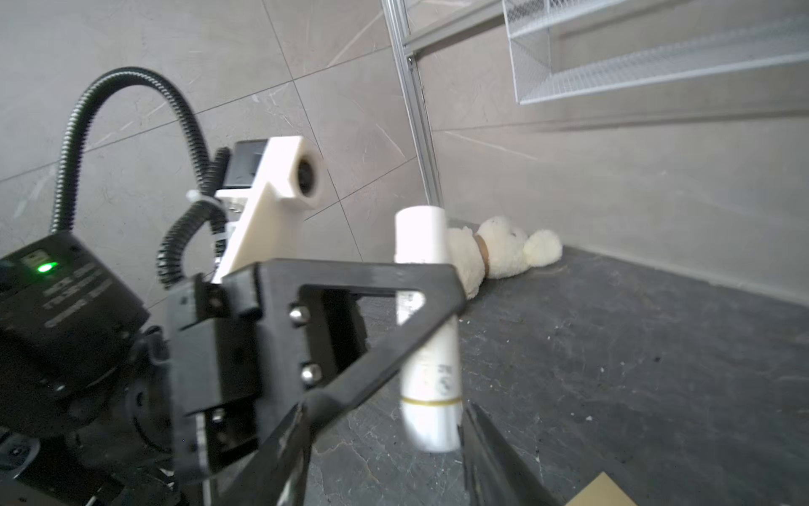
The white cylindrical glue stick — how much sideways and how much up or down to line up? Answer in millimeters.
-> Right: 18 mm, then up: 3 mm
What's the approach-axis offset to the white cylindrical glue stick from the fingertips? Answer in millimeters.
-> 15 mm
